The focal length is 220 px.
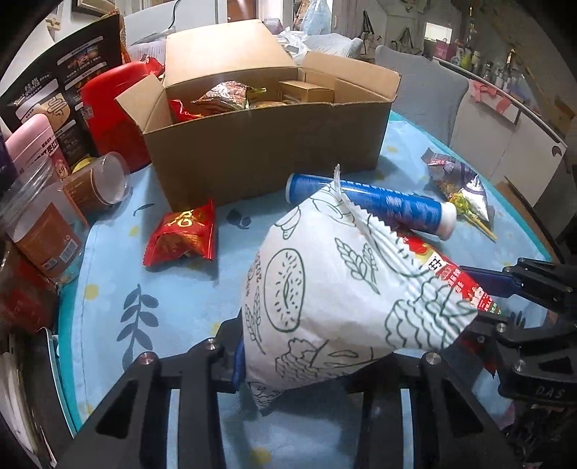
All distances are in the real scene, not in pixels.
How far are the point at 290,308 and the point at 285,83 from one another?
353mm

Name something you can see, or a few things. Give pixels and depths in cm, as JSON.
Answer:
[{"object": "white snack bag", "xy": [324, 289], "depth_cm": 5.8}, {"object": "bench", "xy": [180, 289], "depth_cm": 14.5}]

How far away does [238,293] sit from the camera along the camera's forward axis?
14.6 centimetres

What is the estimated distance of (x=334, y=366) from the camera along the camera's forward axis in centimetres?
5.7

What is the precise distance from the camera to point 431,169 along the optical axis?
7.98 inches

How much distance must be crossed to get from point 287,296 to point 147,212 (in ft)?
0.642

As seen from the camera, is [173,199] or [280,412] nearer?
[280,412]

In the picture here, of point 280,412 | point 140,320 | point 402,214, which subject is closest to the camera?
point 280,412

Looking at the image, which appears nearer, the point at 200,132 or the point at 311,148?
the point at 200,132

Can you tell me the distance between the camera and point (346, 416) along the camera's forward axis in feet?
0.318

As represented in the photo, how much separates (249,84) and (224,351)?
1.267 feet

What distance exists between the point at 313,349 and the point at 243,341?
3.6 centimetres

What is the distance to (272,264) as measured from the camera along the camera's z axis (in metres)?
0.076

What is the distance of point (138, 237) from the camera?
171mm

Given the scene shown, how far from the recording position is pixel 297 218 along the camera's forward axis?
81mm

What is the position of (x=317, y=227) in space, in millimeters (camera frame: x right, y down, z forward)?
(10, -6, 72)

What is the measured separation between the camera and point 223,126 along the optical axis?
136mm

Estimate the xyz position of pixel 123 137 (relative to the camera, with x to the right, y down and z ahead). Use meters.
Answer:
(-0.211, -0.137, 0.201)
